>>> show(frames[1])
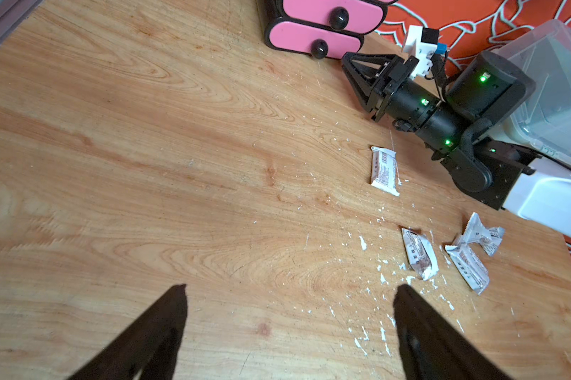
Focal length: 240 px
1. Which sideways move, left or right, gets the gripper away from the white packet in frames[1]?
Left
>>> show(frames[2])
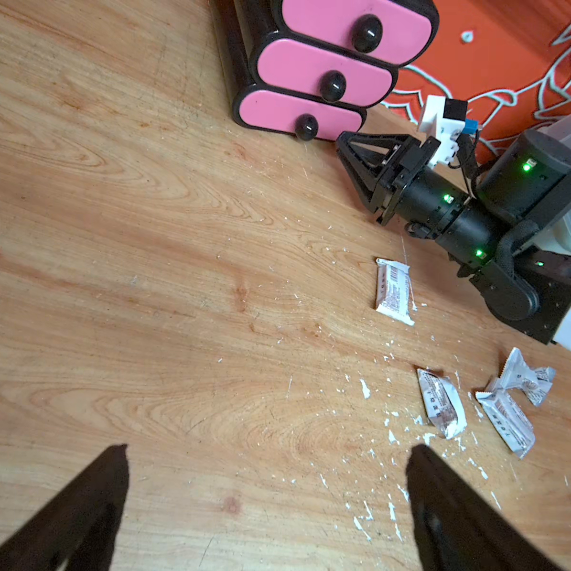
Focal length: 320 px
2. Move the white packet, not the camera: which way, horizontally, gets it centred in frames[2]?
Left
